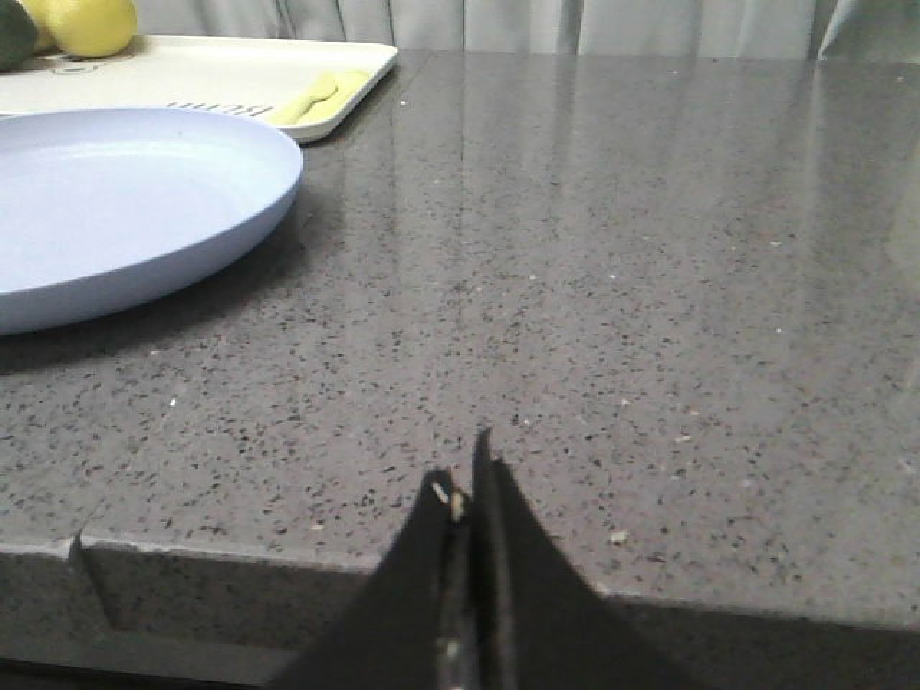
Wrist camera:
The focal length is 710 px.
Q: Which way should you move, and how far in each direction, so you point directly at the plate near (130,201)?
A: Left 17.0 cm, then up 0.4 cm.
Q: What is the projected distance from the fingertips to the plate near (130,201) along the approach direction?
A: About 26.3 cm.
